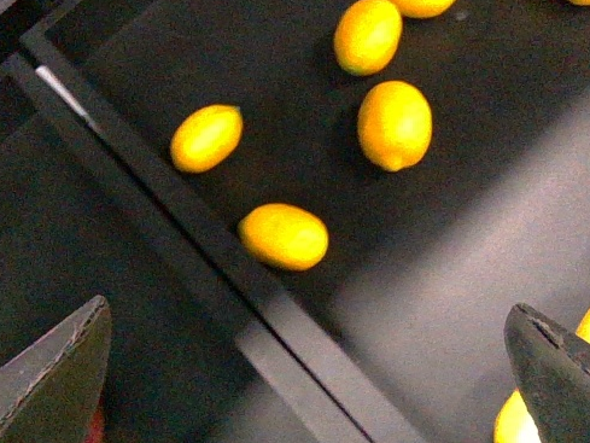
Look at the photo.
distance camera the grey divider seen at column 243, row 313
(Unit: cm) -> The depth is 37.7 cm.
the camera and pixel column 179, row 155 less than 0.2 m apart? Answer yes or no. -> no
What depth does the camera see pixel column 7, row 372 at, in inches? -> Its depth is about 2.9 in.
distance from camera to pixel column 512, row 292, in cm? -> The camera is 39.5 cm from pixel column 512, row 292.
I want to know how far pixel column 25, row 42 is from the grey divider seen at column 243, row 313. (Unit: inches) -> They're about 18.9 in apart.
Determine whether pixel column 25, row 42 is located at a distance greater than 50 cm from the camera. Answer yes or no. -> yes
